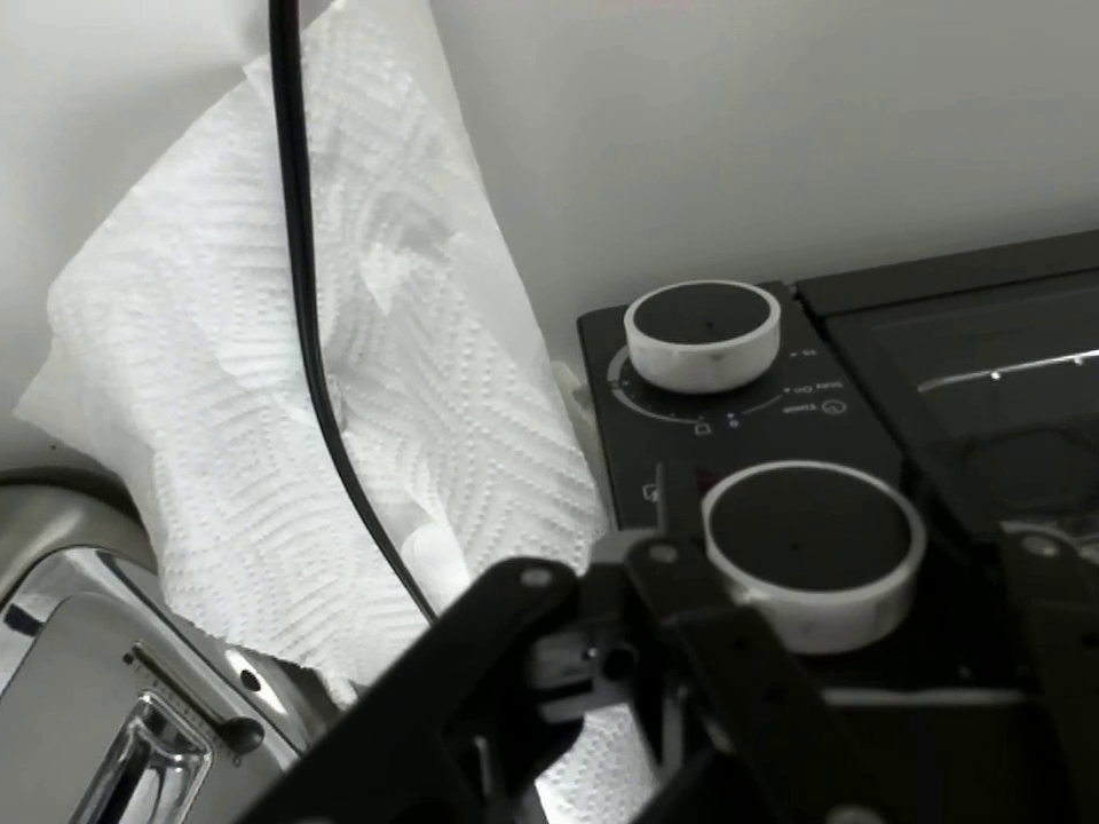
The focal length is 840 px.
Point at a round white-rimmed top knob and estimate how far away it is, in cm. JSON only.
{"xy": [701, 322], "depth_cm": 22.4}
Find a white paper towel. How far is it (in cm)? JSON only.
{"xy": [166, 390], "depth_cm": 25.1}
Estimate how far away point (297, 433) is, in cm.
29.5
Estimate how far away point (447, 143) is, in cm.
22.4
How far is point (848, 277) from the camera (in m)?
0.277
